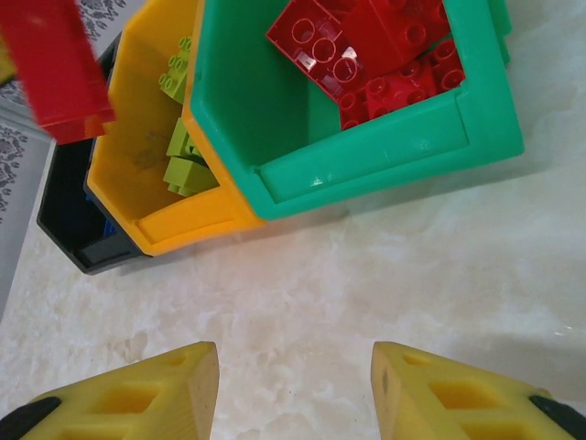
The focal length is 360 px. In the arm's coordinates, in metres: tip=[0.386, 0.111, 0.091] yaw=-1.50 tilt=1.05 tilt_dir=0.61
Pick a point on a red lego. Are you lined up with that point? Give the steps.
Red lego: pixel (43, 32)
Where the gripper would land if it went straight down: (423, 363)
Gap right in the image ≈ -0.050 m
Gap up in the image ≈ 0.100 m
Image right, in the arm's axes = (cos(yaw), sin(yaw)) = (cos(-1.50), sin(-1.50)) = (0.071, -0.997)
Image up, in the arm's axes = (-sin(yaw), cos(yaw)) = (0.997, 0.071)
Move = gap right × image right + gap up × image up = -0.050 × (0.071, -0.997) + 0.100 × (0.997, 0.071) = (0.096, 0.057) m
New position = tip + move = (0.386, 0.111) + (0.096, 0.057) = (0.482, 0.168) m
Length of the move = √(0.096² + 0.057²) = 0.112 m
Lined up (within 0.02 m)? 0.112 ≥ 0.02, so no
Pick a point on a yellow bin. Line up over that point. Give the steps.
Yellow bin: pixel (163, 222)
Where the gripper would land if it went straight down: (423, 363)
Gap right in the image ≈ -0.142 m
Gap up in the image ≈ 0.088 m
Image right, in the arm's axes = (cos(yaw), sin(yaw)) = (cos(-1.50), sin(-1.50)) = (0.071, -0.997)
Image up, in the arm's axes = (-sin(yaw), cos(yaw)) = (0.997, 0.071)
Move = gap right × image right + gap up × image up = -0.142 × (0.071, -0.997) + 0.088 × (0.997, 0.071) = (0.078, 0.148) m
New position = tip + move = (0.386, 0.111) + (0.078, 0.148) = (0.464, 0.259) m
Length of the move = √(0.078² + 0.148²) = 0.167 m
Lined up already (within 0.02 m)? 0.167 ≥ 0.02, so no
